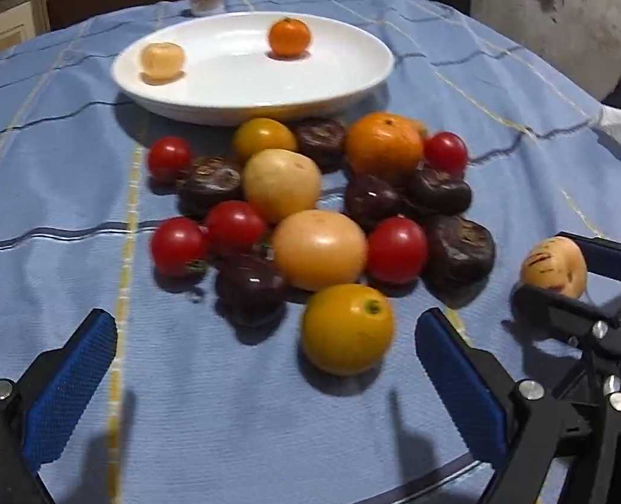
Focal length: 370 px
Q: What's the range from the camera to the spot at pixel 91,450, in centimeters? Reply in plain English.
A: From the lens, the spot at pixel 91,450 is about 11.3 centimeters away.
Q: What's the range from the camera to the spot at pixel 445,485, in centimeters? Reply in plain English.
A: From the lens, the spot at pixel 445,485 is about 11.5 centimeters away.
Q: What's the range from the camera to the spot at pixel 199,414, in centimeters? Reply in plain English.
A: From the lens, the spot at pixel 199,414 is about 13.2 centimeters away.
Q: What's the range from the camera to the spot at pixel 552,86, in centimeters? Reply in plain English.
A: From the lens, the spot at pixel 552,86 is about 34.5 centimeters away.
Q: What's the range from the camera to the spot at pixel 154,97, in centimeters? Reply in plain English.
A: From the lens, the spot at pixel 154,97 is about 21.4 centimeters away.
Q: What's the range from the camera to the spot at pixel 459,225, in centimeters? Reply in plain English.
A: From the lens, the spot at pixel 459,225 is about 18.2 centimeters away.
